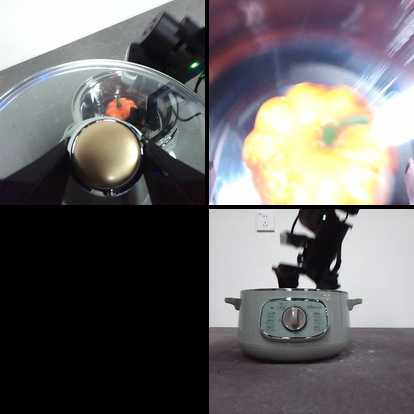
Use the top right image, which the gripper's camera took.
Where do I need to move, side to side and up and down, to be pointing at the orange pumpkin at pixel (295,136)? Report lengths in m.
left: 0.008, then up: 0.016

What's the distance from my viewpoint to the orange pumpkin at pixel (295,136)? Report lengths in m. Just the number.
0.132

